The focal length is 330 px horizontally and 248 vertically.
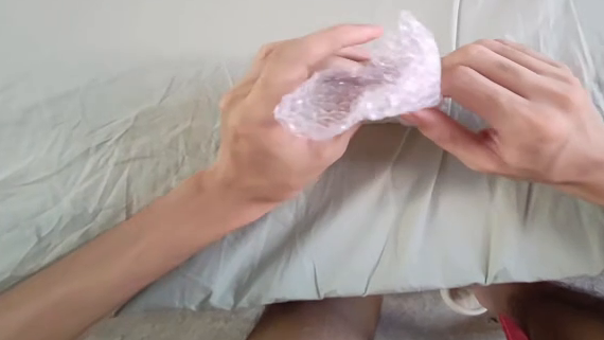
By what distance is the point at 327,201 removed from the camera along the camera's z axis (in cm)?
24.8

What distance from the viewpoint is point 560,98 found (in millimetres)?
124

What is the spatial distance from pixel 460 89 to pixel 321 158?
0.279ft

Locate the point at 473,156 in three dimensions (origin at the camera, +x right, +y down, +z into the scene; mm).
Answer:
(86, -7, 162)

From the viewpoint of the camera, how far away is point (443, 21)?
8.37 inches

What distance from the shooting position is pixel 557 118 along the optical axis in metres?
0.124

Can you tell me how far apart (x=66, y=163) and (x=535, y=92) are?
313 mm

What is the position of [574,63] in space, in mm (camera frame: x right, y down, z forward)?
(199, -96, 198)

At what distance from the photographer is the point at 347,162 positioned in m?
0.242

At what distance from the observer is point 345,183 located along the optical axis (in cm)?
24.4

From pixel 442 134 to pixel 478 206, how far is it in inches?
4.20

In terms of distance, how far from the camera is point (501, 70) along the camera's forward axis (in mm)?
127

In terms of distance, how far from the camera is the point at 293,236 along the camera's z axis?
10.14 inches

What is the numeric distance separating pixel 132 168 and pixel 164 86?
0.267ft

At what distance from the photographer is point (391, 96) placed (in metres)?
0.113

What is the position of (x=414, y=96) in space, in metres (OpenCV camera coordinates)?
(0.042, -0.035, 0.117)
